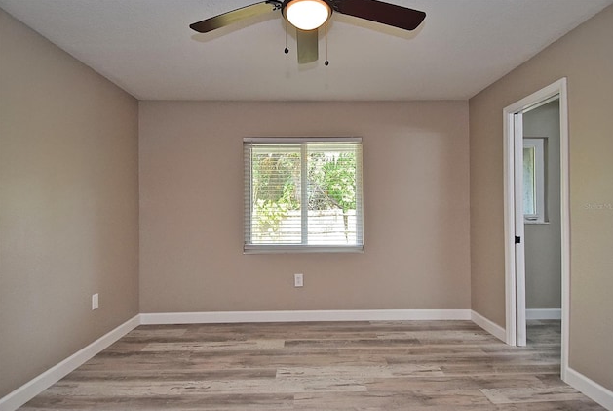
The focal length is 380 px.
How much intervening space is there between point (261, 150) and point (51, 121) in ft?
6.17

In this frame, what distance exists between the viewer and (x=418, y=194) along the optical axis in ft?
13.1

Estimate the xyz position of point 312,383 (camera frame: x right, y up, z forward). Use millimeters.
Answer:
(40, -1201, 2563)

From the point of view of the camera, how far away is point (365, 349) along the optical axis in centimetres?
316

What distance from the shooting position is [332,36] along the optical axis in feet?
8.46

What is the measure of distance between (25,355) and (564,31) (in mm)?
4032

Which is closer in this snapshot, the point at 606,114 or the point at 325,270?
the point at 606,114

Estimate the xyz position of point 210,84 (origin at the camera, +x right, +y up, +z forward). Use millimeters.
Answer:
(-878, 1101, 3452)

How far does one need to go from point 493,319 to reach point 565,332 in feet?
3.32

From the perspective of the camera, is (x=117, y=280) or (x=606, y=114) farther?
(x=117, y=280)

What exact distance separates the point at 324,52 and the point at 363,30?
41 cm

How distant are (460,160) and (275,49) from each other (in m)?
2.33

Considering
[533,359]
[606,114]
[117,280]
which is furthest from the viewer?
[117,280]

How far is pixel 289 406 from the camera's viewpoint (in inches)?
89.5

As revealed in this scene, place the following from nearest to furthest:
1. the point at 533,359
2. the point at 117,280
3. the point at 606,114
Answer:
the point at 606,114
the point at 533,359
the point at 117,280

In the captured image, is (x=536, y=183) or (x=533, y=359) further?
(x=536, y=183)

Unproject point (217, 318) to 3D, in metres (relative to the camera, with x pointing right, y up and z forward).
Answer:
(-0.92, -1.17, 3.92)

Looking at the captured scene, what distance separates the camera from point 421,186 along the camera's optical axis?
4.00 metres

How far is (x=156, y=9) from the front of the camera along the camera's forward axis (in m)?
2.21

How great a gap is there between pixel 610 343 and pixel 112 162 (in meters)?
3.90

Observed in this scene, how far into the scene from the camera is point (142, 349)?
3231 millimetres

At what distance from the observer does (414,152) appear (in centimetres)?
400

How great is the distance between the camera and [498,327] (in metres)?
3.41
